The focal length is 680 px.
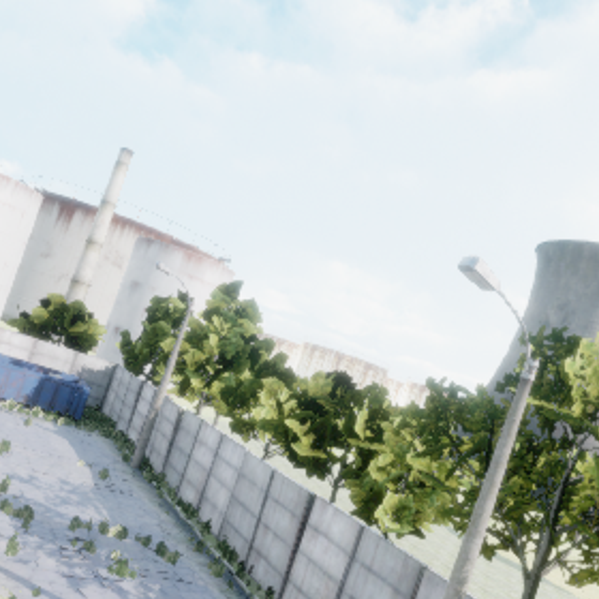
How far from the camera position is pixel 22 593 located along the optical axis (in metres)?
15.8

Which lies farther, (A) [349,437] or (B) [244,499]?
(A) [349,437]

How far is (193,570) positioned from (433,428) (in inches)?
383

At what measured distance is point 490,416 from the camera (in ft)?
69.0

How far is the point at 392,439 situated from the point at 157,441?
1492cm

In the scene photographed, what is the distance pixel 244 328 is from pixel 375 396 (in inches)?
396

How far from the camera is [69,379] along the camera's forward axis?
4565 cm

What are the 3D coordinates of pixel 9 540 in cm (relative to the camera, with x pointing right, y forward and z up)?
(-791, 1805, -664)

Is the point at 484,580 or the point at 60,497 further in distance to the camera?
the point at 484,580

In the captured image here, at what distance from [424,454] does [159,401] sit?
67.1 feet

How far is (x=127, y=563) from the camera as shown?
19.7 meters

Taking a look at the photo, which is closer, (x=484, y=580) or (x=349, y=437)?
(x=349, y=437)

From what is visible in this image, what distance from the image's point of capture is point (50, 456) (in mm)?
30586

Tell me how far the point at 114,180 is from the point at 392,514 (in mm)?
62242

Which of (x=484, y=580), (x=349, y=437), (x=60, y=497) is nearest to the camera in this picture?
(x=60, y=497)

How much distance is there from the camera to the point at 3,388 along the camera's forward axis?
39.9 m

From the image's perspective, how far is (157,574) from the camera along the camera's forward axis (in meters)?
20.1

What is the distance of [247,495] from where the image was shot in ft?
82.5

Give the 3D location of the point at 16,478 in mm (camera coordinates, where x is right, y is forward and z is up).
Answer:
(-10772, 25343, -6894)

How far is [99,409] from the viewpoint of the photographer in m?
49.3

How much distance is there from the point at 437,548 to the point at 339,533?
23842 mm

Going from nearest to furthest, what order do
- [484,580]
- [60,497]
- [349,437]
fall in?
[60,497]
[349,437]
[484,580]

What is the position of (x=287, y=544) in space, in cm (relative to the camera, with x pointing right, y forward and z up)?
(-40, 2160, -805)
